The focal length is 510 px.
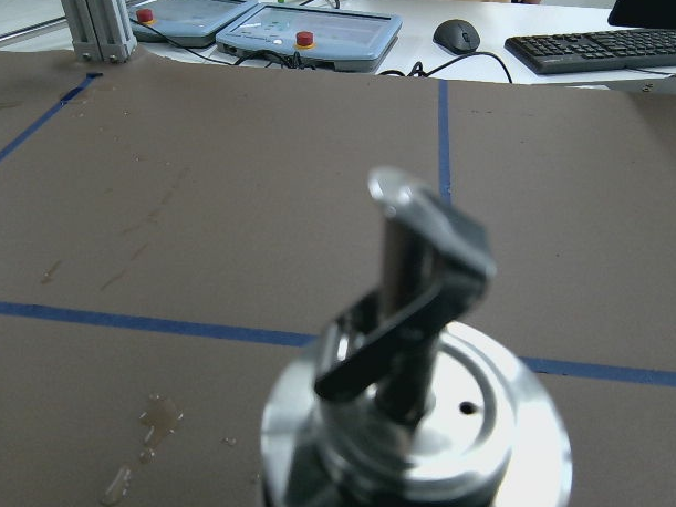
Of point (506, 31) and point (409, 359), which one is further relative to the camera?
point (506, 31)

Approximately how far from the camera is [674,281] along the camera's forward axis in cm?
35.4

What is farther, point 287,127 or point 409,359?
point 287,127

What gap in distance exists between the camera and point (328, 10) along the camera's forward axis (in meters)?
1.011

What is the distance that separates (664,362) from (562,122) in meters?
0.303

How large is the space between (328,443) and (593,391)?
191 mm

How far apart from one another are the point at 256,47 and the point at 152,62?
0.935ft

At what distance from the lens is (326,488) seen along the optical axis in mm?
164

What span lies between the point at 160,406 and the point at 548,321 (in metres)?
0.238

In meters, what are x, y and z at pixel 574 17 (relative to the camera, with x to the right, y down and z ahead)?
(0.515, -0.515, 1.100)

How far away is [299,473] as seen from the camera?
0.564 feet

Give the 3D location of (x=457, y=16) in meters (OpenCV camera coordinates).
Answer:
(0.256, -0.509, 1.088)

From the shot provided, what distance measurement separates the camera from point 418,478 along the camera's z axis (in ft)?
0.503

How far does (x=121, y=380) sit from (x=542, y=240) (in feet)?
0.997

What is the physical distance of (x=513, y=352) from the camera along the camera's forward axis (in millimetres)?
307

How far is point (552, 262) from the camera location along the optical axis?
14.44 inches

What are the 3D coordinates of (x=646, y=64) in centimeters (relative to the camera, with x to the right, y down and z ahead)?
(54.3, -33.2, 88.7)

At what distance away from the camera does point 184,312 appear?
32.9 centimetres

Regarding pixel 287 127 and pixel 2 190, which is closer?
pixel 2 190

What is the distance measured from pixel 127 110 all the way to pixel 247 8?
58.5 centimetres

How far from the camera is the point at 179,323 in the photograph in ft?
1.056

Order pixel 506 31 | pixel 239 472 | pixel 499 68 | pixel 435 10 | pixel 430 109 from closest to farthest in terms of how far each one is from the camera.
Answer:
pixel 239 472
pixel 430 109
pixel 499 68
pixel 506 31
pixel 435 10

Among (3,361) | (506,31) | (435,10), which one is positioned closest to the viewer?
(3,361)
